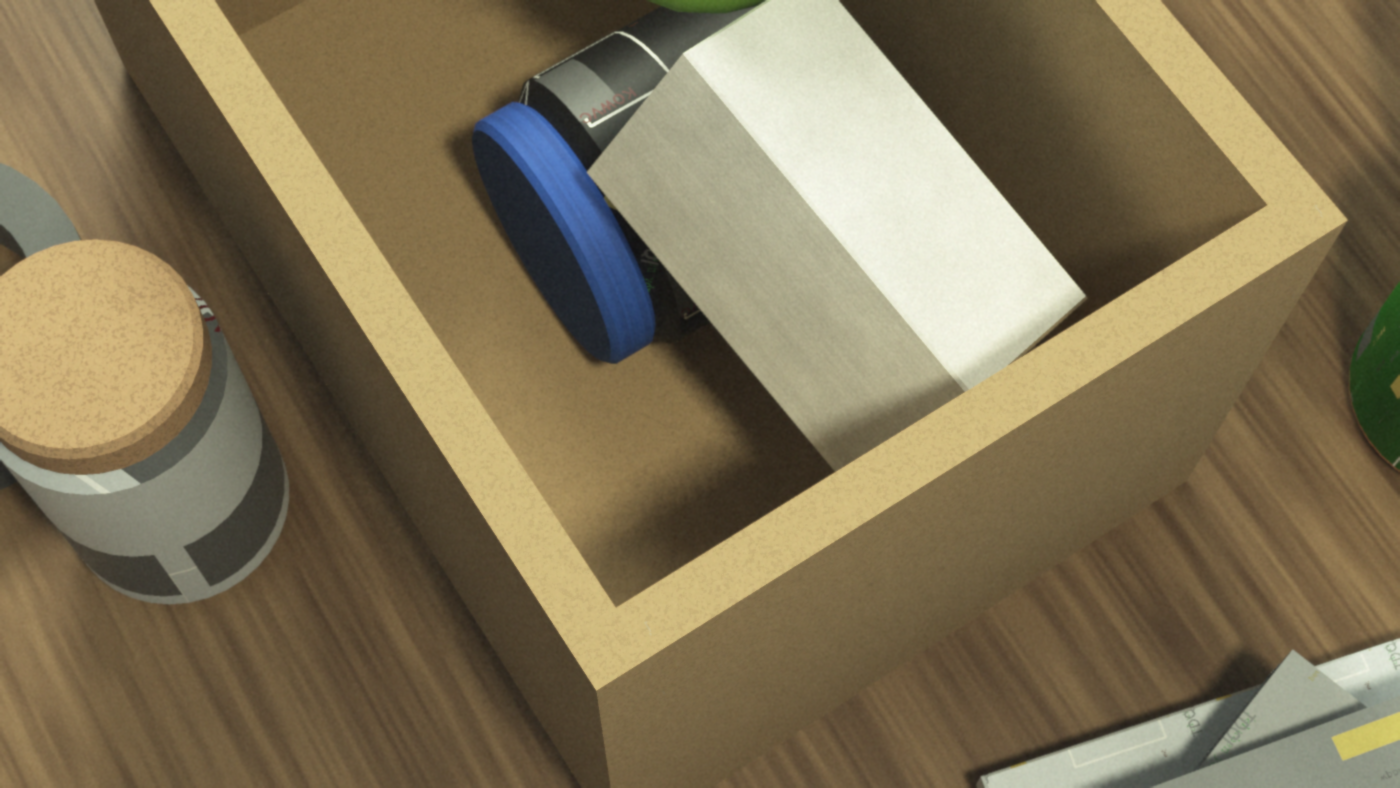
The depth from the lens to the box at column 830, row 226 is 51.3 centimeters.
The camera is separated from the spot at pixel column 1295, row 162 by 49.5 centimeters.
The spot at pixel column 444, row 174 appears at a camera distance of 68.1 centimeters.
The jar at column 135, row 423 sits 52.4 centimeters from the camera.
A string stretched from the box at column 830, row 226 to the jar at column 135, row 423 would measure 17.4 centimeters.
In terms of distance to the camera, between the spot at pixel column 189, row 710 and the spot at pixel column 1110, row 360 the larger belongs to the spot at pixel column 189, row 710.
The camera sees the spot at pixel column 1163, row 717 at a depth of 59.8 centimeters.
